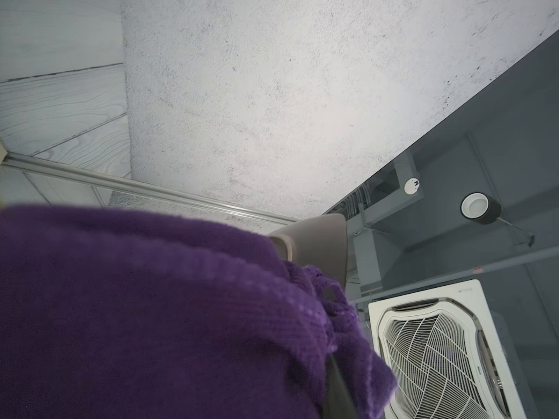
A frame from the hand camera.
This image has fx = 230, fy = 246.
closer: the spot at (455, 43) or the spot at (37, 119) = spot at (455, 43)
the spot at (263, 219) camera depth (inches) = 36.4
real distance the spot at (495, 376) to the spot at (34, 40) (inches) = 73.9
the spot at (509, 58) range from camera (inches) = 16.8
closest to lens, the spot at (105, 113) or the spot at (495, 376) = spot at (105, 113)
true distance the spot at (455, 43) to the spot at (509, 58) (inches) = 4.8
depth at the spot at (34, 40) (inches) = 17.2
